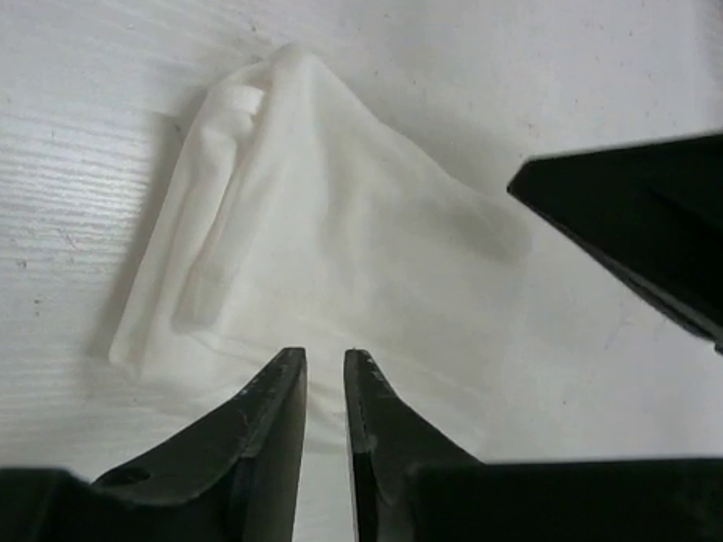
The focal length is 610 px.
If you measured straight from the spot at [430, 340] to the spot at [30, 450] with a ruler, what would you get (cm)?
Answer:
approximately 16 centimetres
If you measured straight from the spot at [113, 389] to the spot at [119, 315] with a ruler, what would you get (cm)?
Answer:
approximately 2 centimetres
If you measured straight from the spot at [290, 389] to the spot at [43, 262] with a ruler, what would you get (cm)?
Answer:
approximately 9 centimetres
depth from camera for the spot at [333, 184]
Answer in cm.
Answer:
approximately 23 centimetres
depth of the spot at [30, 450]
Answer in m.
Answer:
approximately 0.16 metres
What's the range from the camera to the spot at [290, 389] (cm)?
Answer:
approximately 12 centimetres
